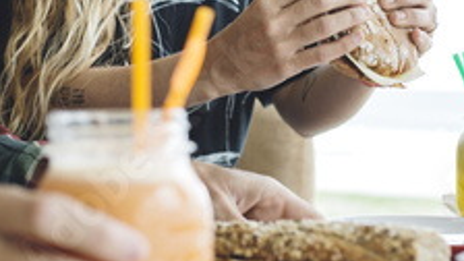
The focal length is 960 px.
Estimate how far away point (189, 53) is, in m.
0.600
